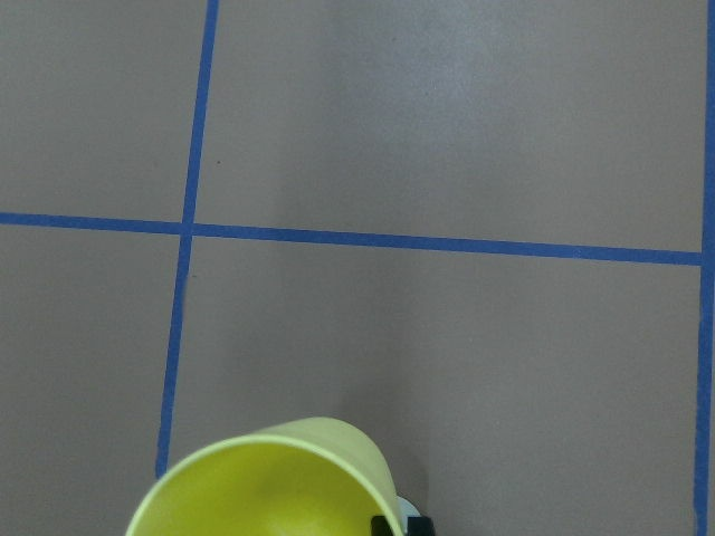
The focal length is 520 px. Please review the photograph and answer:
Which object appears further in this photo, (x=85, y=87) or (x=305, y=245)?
(x=85, y=87)

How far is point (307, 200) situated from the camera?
41.2 cm

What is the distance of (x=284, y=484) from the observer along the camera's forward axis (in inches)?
8.24

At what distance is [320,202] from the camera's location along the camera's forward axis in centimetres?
41.1

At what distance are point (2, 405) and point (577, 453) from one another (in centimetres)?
45.7

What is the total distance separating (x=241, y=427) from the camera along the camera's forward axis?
403 millimetres

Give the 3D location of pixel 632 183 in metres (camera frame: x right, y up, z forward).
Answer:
(0.208, 0.062, 0.389)

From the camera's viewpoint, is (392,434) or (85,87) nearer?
(392,434)

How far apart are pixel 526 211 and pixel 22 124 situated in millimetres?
427

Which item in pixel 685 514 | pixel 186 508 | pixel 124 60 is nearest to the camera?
pixel 186 508

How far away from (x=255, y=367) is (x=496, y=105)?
28.0 centimetres

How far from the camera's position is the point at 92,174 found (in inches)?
16.96

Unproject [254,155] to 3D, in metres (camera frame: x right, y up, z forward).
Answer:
(-0.084, 0.090, 0.419)

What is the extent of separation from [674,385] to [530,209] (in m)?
0.166

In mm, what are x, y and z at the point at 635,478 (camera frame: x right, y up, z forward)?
(202, -155, 375)

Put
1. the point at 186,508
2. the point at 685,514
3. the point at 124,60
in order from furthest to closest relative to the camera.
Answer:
the point at 124,60, the point at 685,514, the point at 186,508

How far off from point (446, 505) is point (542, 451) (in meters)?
0.082

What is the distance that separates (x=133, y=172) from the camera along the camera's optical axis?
1.403ft

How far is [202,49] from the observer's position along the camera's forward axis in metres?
0.430

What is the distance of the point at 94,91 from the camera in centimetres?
43.6

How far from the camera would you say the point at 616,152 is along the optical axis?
0.392 m

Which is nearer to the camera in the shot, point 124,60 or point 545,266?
point 545,266

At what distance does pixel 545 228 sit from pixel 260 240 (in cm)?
22.2
